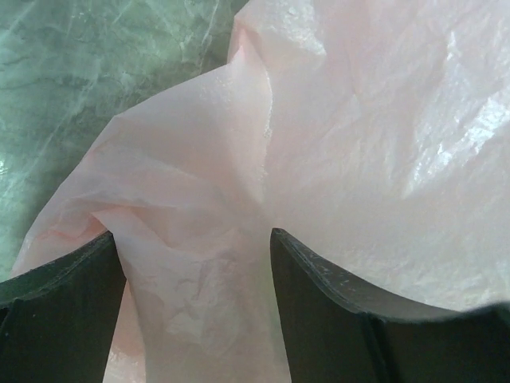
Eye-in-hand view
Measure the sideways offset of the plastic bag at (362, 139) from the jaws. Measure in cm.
9.0 centimeters to the right
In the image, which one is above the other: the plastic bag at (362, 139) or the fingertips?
the plastic bag at (362, 139)
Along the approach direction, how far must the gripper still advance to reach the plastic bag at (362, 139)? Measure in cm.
6.8 centimeters
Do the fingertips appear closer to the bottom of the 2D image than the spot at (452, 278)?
no
